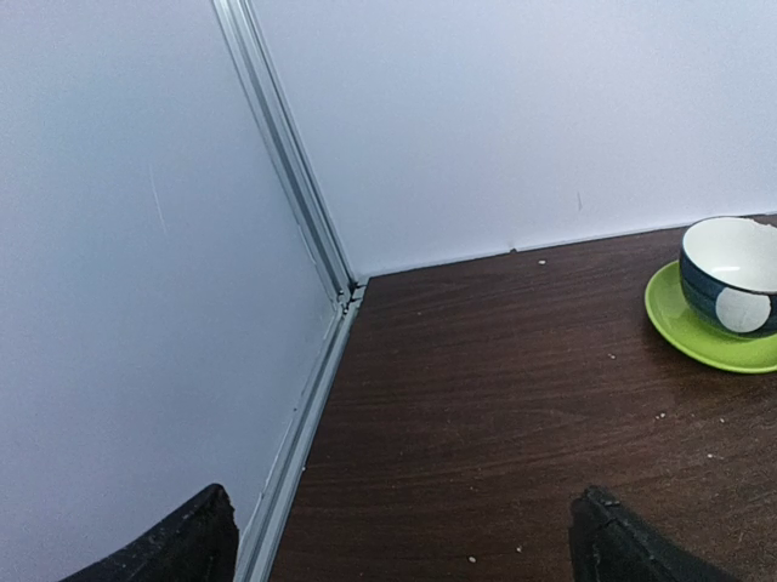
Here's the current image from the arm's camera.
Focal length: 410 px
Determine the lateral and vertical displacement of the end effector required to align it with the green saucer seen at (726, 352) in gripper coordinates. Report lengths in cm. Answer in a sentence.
The sideways and vertical offset from the gripper's axis to the green saucer seen at (726, 352) is 23.9 cm right and 4.2 cm down.

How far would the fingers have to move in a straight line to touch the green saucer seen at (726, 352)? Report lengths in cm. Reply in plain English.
Straight-line range from the fingertips to the green saucer seen at (726, 352): 27.8 cm.

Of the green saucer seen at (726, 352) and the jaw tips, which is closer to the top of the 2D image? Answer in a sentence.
The green saucer seen at (726, 352) is closer to the top edge than the jaw tips.

